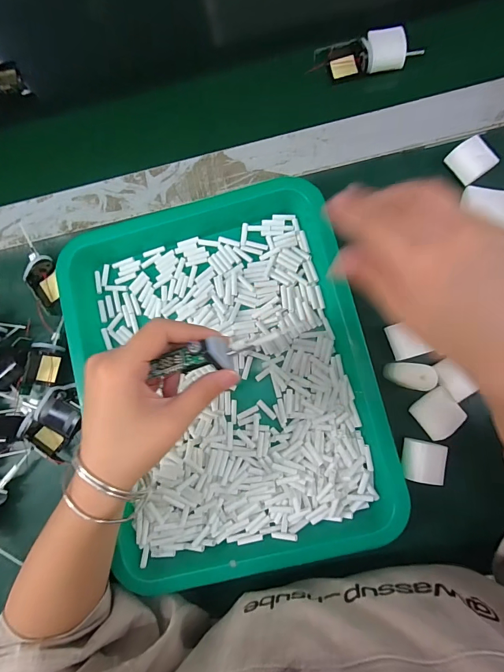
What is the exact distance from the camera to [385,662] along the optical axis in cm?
20.1

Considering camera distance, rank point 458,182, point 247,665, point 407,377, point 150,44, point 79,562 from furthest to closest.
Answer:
point 150,44 → point 458,182 → point 407,377 → point 79,562 → point 247,665

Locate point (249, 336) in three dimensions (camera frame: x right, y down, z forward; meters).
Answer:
(-0.002, 0.000, 0.327)

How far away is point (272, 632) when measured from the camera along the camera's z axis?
228 mm

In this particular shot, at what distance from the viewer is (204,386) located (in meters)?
0.215

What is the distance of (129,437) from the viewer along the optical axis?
0.664 feet

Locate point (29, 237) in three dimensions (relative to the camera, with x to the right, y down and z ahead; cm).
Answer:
(-23.7, -10.4, 36.6)

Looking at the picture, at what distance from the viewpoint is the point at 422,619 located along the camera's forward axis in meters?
0.216

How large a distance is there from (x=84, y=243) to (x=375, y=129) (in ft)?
1.015

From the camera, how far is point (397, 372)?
0.992 ft

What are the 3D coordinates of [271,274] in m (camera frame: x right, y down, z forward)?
(0.019, -0.059, 0.332)

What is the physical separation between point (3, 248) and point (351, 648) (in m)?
0.462

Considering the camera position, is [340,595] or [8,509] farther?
[8,509]

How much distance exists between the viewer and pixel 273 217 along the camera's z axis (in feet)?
1.114

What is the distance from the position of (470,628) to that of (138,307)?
0.345 meters

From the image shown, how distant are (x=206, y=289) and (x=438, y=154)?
0.262 meters

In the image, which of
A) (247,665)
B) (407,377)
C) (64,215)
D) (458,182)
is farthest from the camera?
(64,215)

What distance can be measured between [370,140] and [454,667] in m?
0.409

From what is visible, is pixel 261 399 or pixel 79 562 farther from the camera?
pixel 261 399

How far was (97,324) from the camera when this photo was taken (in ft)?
1.115

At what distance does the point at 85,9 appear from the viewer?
84.8 centimetres

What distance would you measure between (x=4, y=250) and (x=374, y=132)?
0.405m

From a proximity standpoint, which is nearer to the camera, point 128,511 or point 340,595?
point 340,595
